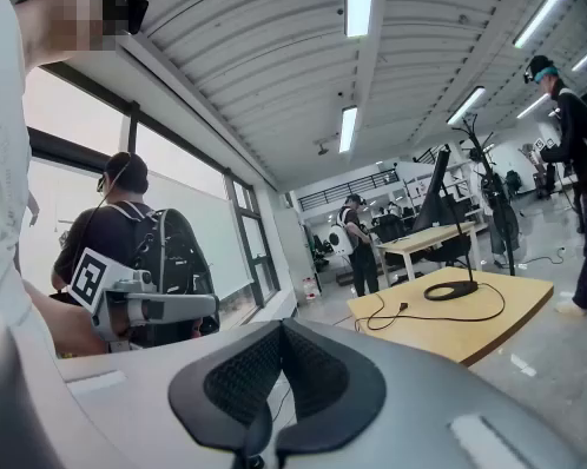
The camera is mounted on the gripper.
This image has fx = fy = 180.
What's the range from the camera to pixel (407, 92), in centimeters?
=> 216.4 cm
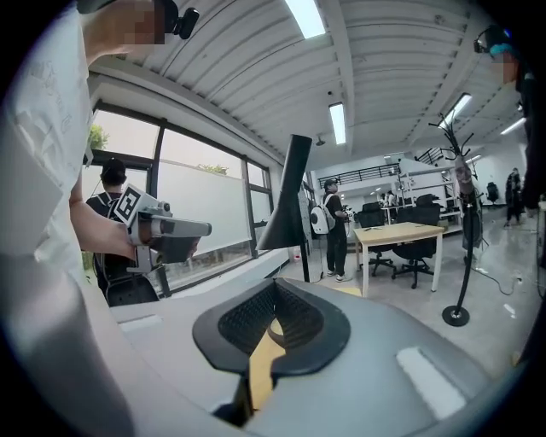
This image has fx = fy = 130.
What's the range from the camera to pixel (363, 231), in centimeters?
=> 168.0 cm
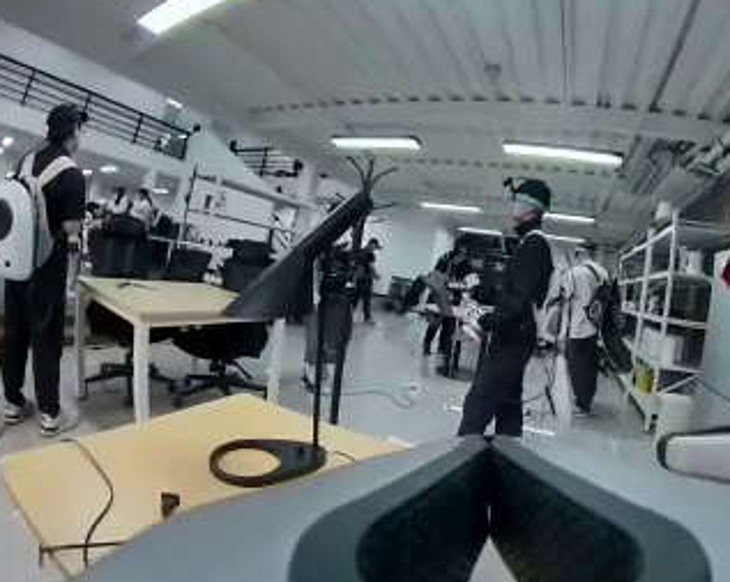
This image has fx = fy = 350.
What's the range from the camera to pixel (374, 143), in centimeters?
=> 391.5 cm
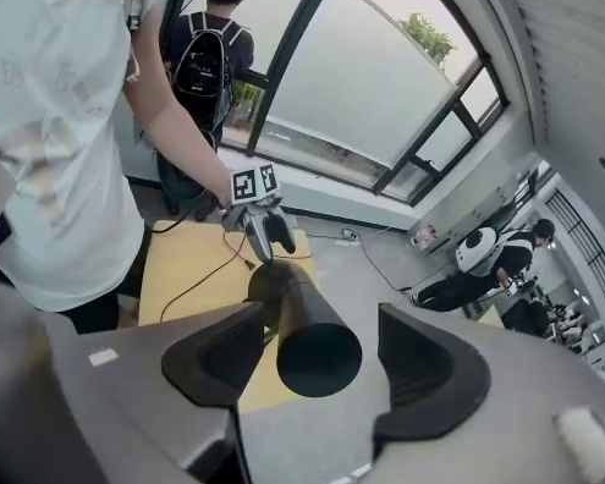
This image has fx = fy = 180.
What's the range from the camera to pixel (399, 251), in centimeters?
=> 244.3 cm
